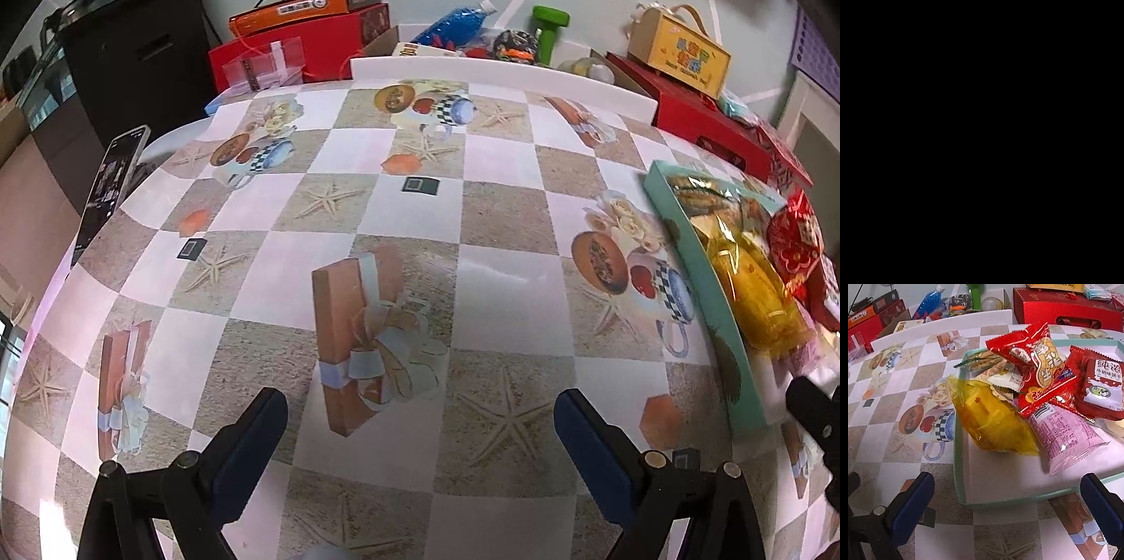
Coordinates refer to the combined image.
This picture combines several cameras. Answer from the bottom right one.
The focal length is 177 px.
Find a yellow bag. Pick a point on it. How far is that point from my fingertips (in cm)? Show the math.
Where the fingertips would meet: pixel (1007, 470), depth ≈ 12.9 cm
Yellow bag: pixel (994, 420), depth ≈ 16.3 cm
Ahead = object depth - fingertip depth = 16.3 - 12.9 = 3.4 cm
Right of the fingertips ≈ -1.1 cm
Down from the fingertips ≈ -3.8 cm
Total distance = sqrt(ahead^2 + right^2 + down^2) = sqrt(3.4^2 + (-1.1)^2 + (-3.8)^2) = 5.2 cm
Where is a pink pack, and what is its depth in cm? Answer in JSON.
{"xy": [1062, 437], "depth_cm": 15.0}
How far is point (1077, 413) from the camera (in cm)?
16.3
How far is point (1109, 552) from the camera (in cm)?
11.2
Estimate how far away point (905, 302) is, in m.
0.530
